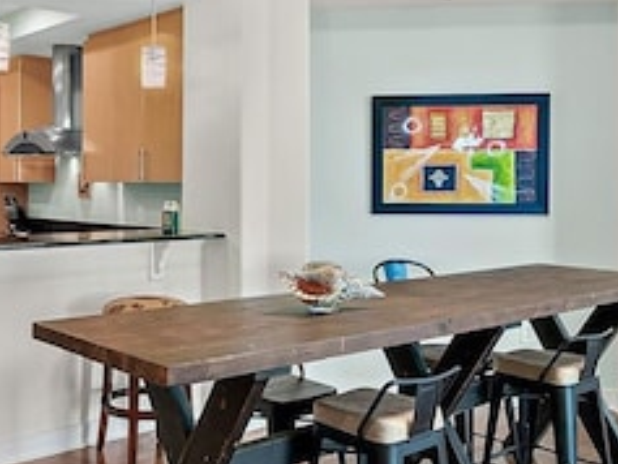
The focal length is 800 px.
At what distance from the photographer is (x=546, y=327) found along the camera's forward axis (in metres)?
3.69

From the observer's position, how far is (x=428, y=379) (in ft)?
7.83

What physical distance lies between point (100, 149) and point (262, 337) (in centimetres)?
309

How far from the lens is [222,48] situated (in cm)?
409

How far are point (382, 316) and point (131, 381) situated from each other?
1.49 metres

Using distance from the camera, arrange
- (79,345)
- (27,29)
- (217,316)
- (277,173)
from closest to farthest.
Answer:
(79,345) < (217,316) < (277,173) < (27,29)

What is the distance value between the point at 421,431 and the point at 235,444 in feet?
2.02

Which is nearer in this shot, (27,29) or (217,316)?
(217,316)

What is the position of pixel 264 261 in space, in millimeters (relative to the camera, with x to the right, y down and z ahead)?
(-249, 152, 4201)

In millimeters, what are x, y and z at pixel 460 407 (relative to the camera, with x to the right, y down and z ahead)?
(515, 620, 2992)

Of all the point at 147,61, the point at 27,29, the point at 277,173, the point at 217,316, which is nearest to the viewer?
the point at 217,316

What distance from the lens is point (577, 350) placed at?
11.0ft

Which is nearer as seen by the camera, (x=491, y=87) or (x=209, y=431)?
(x=209, y=431)

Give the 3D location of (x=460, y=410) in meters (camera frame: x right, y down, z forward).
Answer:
(0.52, 0.63, 3.02)

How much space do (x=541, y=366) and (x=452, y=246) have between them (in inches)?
68.2

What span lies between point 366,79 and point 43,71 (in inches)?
105

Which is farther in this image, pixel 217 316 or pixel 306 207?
pixel 306 207

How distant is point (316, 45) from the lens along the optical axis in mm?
4794

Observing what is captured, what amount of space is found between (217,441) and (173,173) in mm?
2483

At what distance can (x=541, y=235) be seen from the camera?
486 centimetres

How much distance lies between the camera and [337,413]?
2.43m

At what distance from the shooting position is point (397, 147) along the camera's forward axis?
4.83 meters

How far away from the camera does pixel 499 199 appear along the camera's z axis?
4814 mm
